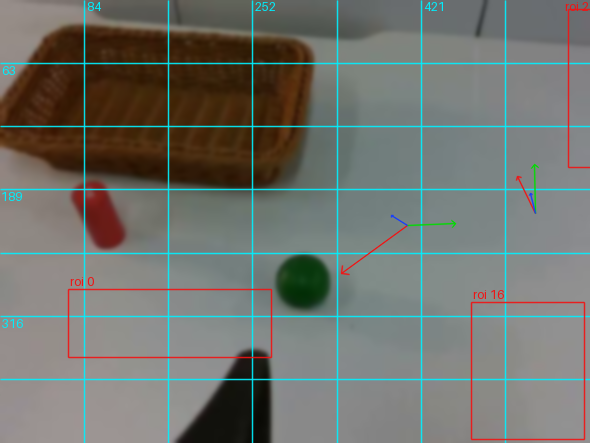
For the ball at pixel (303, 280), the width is 4 cm.
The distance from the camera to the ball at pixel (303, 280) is 44 cm.
